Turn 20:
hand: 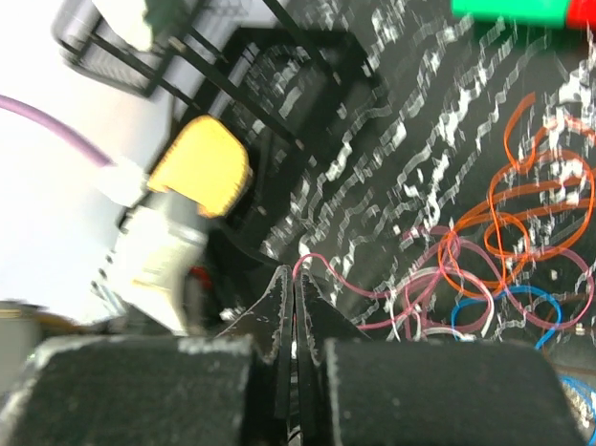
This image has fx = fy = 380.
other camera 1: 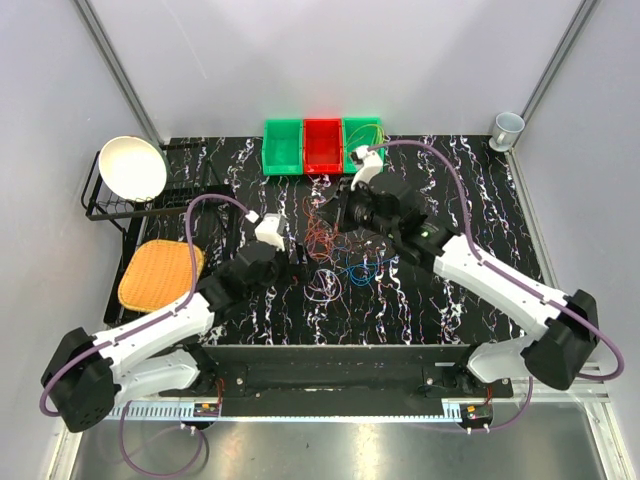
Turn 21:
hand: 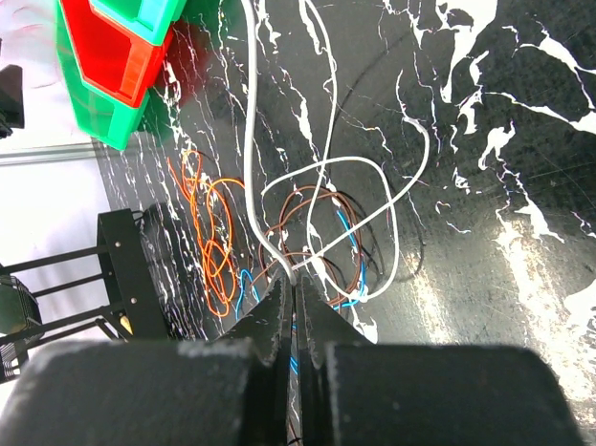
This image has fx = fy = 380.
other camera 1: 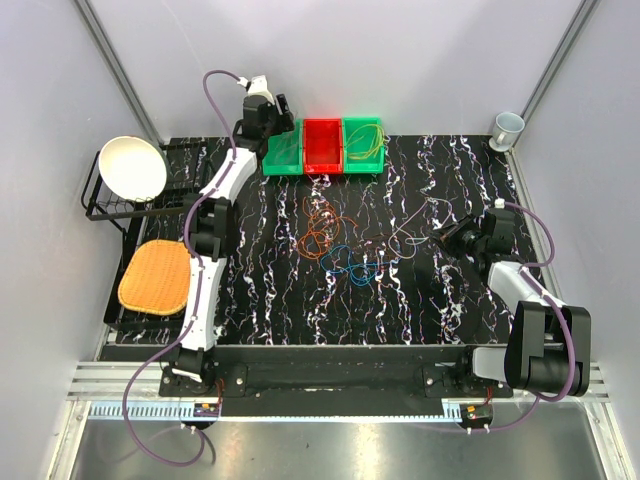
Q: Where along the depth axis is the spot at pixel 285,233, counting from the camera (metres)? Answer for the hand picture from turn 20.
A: approximately 0.511 metres
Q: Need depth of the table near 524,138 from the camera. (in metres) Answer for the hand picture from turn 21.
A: approximately 0.160 metres
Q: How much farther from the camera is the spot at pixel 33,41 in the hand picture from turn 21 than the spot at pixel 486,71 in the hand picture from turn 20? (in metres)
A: 0.130 metres
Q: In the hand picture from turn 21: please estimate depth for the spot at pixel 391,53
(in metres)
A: approximately 0.203 metres
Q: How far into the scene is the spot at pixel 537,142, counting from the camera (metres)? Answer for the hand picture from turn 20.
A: approximately 0.372 metres
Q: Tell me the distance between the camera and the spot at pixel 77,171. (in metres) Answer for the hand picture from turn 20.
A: approximately 0.621 metres
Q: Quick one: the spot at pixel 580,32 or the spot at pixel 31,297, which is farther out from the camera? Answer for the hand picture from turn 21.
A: the spot at pixel 31,297
